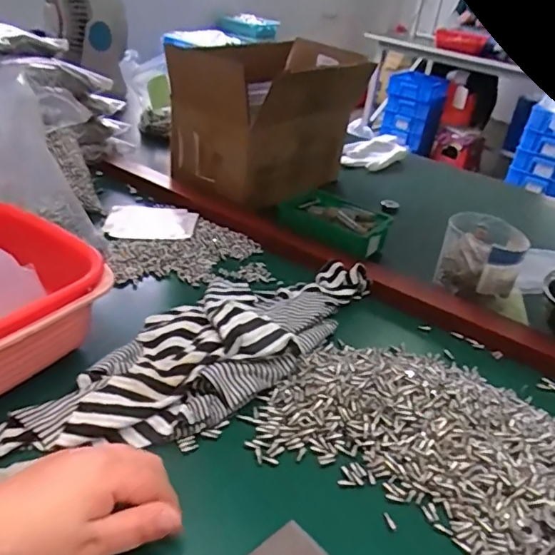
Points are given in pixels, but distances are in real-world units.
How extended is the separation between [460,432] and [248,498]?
18.9 cm

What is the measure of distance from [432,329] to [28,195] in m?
0.485

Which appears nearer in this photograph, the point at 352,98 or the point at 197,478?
the point at 197,478

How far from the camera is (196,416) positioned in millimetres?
437

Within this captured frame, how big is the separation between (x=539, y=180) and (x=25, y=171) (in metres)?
2.611

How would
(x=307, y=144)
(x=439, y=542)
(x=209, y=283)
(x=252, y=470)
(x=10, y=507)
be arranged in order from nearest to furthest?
(x=10, y=507)
(x=439, y=542)
(x=252, y=470)
(x=209, y=283)
(x=307, y=144)

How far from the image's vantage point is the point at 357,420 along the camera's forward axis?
46.1 centimetres

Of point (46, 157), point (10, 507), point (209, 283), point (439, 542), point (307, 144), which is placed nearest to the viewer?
point (10, 507)

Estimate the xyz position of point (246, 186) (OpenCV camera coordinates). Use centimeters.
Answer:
(-4.6, -13.5, 78.2)

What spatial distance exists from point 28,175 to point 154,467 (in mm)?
374

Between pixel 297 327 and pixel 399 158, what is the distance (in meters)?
0.689

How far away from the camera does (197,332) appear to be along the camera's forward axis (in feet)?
1.686

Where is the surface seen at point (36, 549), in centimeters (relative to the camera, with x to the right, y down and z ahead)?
(-12.8, 14.4, 27.9)

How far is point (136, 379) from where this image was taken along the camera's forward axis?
455mm

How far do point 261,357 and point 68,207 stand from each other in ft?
1.003

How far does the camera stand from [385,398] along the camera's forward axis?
47.6 cm

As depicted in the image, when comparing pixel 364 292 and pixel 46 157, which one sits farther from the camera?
pixel 364 292

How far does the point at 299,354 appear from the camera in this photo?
19.90 inches

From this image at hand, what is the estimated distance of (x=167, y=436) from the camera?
0.425 meters

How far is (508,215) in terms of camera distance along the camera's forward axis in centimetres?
102.2

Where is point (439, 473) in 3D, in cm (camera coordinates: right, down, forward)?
(12.9, 15.7, 42.1)

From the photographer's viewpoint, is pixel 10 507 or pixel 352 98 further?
pixel 352 98

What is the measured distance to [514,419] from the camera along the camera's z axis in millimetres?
474
